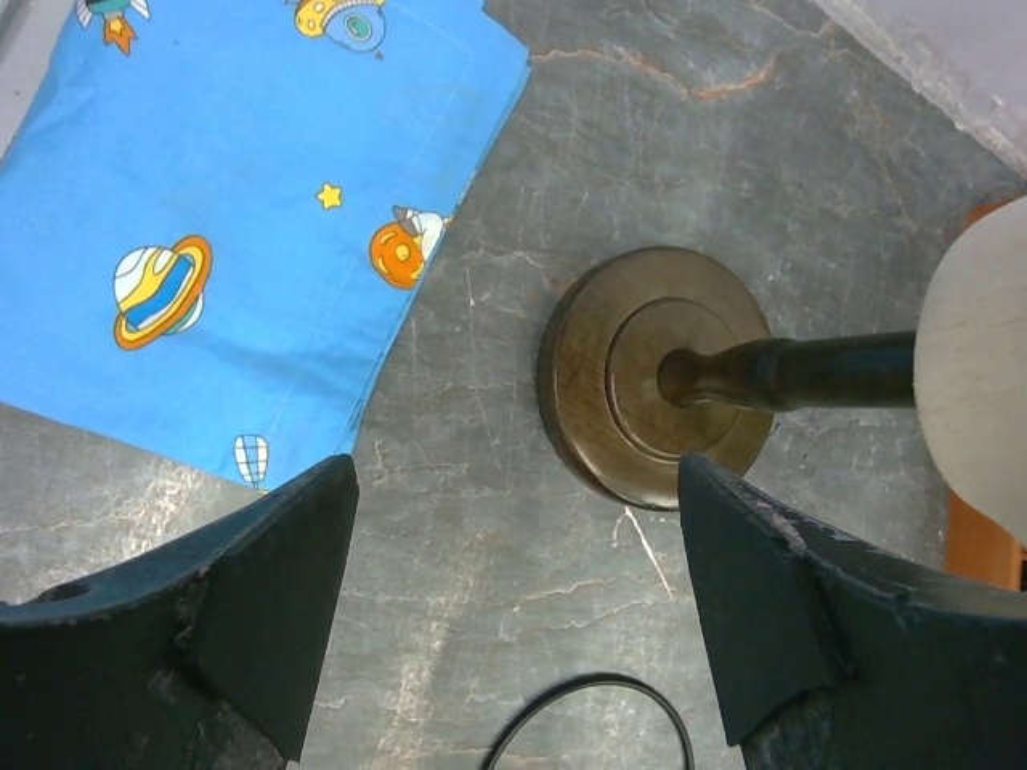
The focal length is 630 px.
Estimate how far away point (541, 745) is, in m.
0.352
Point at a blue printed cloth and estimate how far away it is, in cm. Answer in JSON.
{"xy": [236, 177], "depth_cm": 28.5}
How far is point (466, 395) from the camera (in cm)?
33.8
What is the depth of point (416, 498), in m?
0.328
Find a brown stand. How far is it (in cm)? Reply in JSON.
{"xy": [661, 364], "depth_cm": 34.9}
